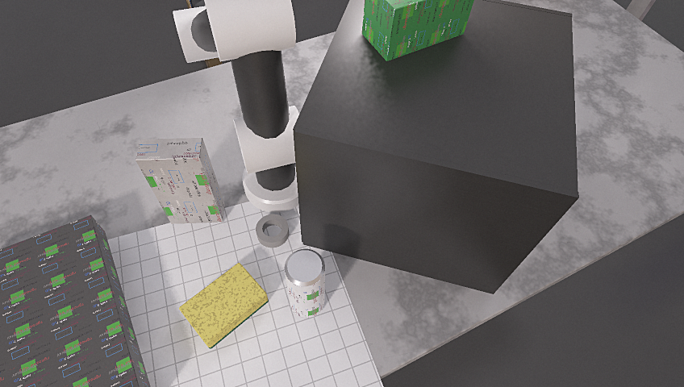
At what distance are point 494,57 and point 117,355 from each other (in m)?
0.633

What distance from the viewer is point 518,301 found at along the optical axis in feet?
2.314

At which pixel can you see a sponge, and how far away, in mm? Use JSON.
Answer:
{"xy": [224, 305], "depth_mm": 647}

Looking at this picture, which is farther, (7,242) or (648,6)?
(648,6)

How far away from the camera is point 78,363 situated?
57.4 centimetres

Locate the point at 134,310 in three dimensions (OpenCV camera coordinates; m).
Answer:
(-0.313, 0.177, 0.671)

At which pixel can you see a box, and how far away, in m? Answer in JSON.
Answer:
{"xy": [181, 179], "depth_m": 0.651}

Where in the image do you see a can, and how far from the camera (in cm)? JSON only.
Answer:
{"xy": [306, 282], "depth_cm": 56.5}

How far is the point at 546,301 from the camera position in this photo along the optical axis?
1.514m

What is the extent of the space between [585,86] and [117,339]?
1019 mm

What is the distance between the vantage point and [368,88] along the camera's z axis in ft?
1.815

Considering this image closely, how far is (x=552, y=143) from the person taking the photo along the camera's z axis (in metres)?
0.515

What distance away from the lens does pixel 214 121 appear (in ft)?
2.907

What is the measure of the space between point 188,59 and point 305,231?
0.379 metres

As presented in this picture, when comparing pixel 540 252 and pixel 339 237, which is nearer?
pixel 339 237

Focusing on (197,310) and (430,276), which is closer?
(197,310)

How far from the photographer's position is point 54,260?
650 millimetres

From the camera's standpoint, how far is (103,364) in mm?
575

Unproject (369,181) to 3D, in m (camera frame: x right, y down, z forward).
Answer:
(0.034, -0.015, 0.548)

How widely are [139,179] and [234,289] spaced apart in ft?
0.988
